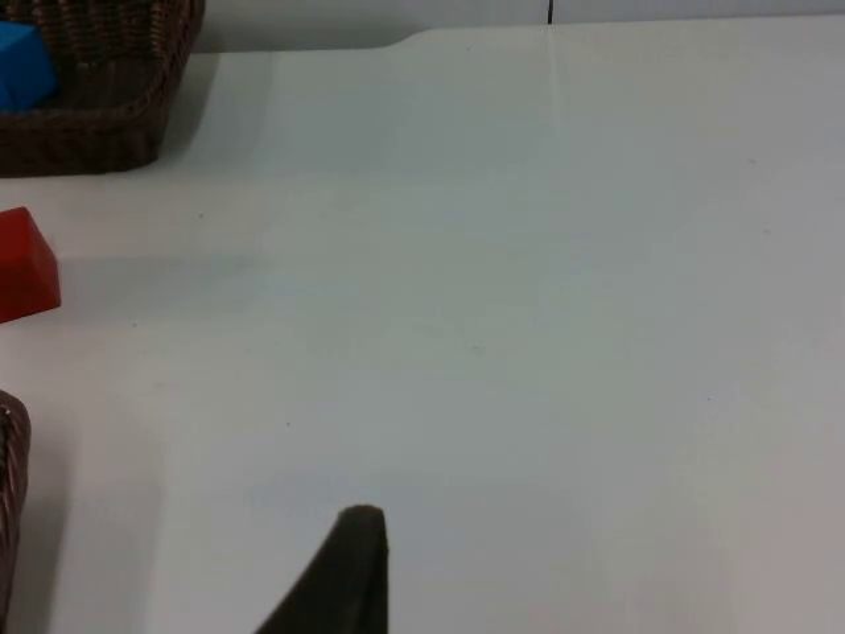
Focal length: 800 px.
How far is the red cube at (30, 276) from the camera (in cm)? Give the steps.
Real size: about 6.6 cm
Endpoints: (30, 213), (30, 315)
Apparent size = 315 - 213 = 102 px
Distance from the camera = focal length * real size / apparent size = 800 * 6.6 / 102 = 51.8 cm
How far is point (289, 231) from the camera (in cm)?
57.1
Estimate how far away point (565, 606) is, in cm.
39.0
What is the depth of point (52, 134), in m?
0.572
